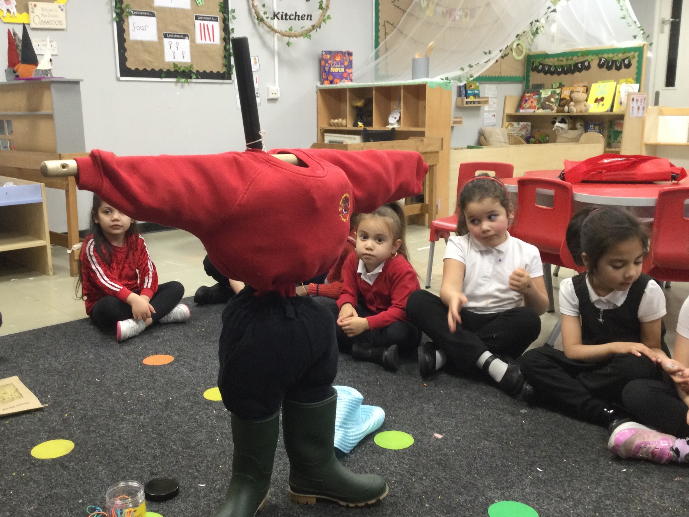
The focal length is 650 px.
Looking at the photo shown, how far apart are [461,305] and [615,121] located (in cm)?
461

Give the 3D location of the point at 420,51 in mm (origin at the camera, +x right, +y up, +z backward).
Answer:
(571, 1556, -4902)

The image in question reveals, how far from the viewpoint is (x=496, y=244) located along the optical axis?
2079 mm

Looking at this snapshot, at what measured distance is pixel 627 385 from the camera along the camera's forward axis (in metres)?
1.65

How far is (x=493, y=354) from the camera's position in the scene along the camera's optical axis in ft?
6.50

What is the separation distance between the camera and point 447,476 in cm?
147

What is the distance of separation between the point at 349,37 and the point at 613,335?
4.14m

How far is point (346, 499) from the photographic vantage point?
1322mm

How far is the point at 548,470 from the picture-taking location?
4.93ft

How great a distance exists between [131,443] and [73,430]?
0.60ft

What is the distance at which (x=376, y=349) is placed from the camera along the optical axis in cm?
216

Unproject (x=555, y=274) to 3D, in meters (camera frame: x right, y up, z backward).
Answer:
(1.09, -0.08, -3.38)

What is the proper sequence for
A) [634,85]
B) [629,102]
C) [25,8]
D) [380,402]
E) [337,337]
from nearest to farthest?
1. [380,402]
2. [337,337]
3. [25,8]
4. [629,102]
5. [634,85]

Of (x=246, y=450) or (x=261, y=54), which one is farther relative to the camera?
(x=261, y=54)

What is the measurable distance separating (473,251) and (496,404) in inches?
19.6

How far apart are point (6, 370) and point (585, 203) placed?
208 centimetres

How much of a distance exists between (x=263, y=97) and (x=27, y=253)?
7.14ft

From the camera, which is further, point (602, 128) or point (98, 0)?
point (602, 128)

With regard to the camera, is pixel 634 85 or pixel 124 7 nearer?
pixel 124 7

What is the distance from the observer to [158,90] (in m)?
4.38

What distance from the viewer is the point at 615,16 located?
514 centimetres

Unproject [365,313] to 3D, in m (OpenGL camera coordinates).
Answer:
(0.07, -0.20, -2.31)

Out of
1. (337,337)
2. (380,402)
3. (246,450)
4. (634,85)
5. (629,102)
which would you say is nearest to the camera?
(246,450)
